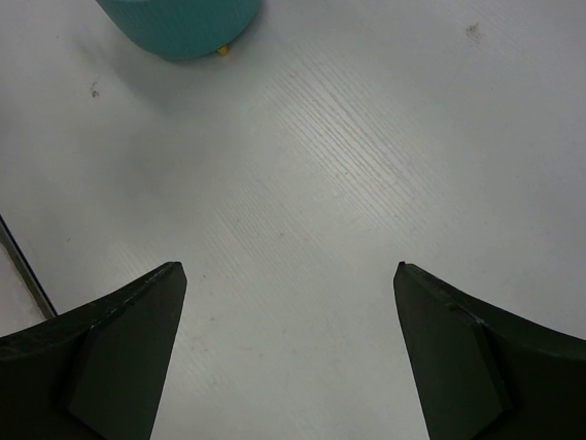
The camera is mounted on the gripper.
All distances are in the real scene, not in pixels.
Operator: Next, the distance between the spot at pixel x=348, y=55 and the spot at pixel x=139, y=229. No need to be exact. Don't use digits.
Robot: two hundred forty-two millimetres
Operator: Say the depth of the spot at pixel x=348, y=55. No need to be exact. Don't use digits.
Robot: three hundred sixty-four millimetres
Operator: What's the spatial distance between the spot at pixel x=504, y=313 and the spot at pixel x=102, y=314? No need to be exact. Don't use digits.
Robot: ninety-two millimetres
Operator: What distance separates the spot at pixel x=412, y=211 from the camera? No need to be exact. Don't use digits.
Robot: three hundred twenty-eight millimetres
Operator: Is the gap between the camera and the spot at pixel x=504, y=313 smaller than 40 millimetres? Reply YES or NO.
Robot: NO
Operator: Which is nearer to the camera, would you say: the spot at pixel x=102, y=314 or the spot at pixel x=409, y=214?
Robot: the spot at pixel x=102, y=314
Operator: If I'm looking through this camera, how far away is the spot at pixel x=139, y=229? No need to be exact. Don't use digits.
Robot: three hundred fifty-one millimetres
